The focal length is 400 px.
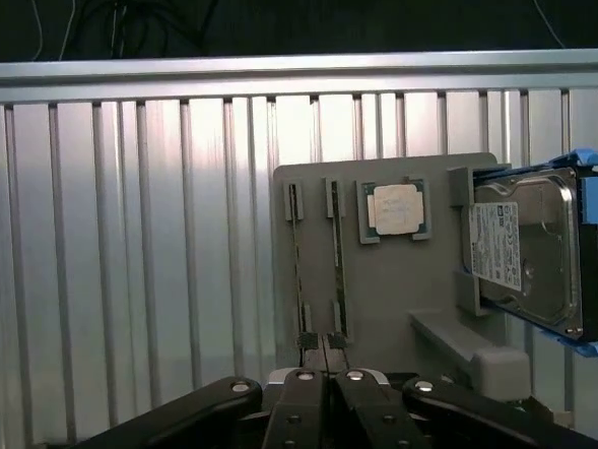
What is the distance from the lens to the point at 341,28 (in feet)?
3.843

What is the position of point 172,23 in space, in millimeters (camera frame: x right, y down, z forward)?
(-374, -591, 1168)

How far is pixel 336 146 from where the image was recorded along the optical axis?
37.0 cm

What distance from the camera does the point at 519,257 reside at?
27.1cm

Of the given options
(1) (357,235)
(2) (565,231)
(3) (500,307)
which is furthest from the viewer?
(1) (357,235)

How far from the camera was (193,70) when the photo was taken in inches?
14.29

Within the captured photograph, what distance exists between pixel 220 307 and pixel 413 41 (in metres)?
1.105

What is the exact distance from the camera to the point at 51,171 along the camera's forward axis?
14.34 inches

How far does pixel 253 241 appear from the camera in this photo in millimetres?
369

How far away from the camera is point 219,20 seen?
1.162 m

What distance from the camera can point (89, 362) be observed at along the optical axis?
367 millimetres

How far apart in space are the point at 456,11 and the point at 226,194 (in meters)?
1.165

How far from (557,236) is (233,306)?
0.863 ft

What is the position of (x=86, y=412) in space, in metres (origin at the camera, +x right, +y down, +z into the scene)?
(-0.197, 0.175, 0.368)

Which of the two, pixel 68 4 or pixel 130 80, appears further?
pixel 68 4

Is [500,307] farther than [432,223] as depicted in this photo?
No

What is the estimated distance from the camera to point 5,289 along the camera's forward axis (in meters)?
0.364

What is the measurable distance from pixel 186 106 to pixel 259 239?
0.142m

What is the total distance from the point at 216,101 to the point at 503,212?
25.9cm

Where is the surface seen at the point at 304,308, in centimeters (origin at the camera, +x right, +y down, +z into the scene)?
(0.5, 7.3, 35.0)

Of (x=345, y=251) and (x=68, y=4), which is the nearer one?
(x=345, y=251)

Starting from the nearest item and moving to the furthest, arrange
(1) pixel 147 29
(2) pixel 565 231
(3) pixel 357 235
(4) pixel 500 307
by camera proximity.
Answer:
(2) pixel 565 231 < (4) pixel 500 307 < (3) pixel 357 235 < (1) pixel 147 29

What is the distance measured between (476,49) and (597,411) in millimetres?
1106
